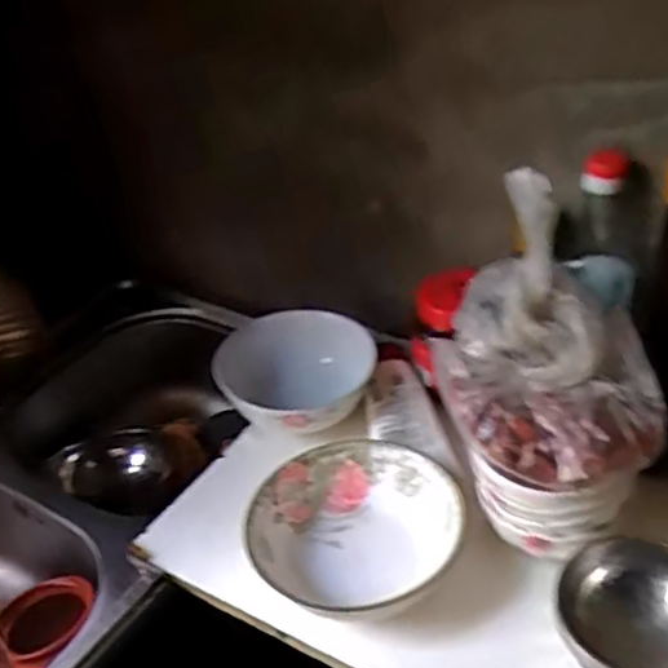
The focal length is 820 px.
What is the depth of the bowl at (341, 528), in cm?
64.3
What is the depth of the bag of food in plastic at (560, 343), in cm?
53.5
